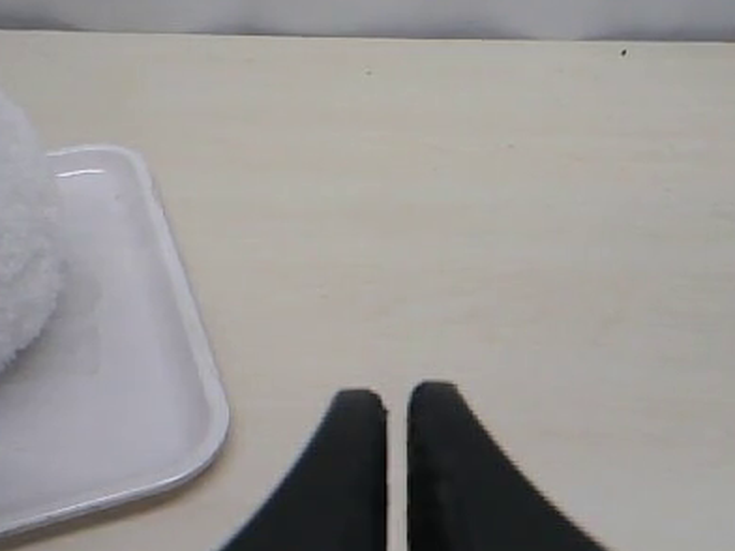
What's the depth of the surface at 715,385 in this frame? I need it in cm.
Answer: 39.3
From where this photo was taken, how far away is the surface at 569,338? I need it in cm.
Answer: 41.5
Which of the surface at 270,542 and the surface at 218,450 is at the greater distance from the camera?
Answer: surface at 218,450
